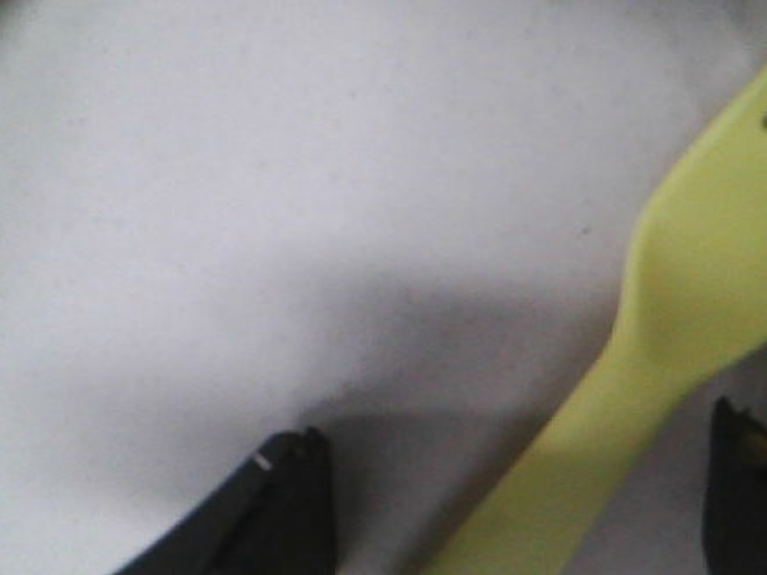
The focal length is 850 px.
Estimate the straight-line distance from the gripper tips to the fork at (x=753, y=219).
[A] 39.3 centimetres [B] 4.8 centimetres [C] 19.5 centimetres [D] 9.7 centimetres
B
